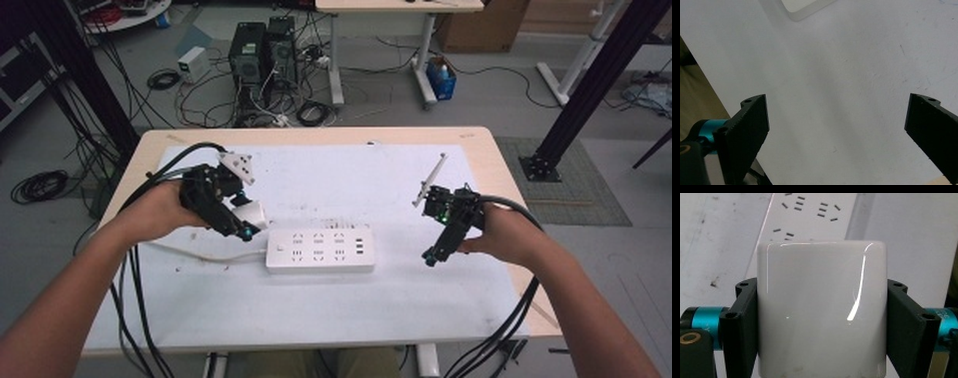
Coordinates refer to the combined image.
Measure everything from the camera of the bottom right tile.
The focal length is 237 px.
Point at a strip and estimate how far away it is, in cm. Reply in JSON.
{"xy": [822, 195], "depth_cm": 24.9}
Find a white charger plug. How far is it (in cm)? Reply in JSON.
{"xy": [822, 310], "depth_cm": 9.1}
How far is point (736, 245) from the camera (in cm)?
27.1
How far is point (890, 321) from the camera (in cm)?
9.2
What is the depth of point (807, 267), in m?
0.091
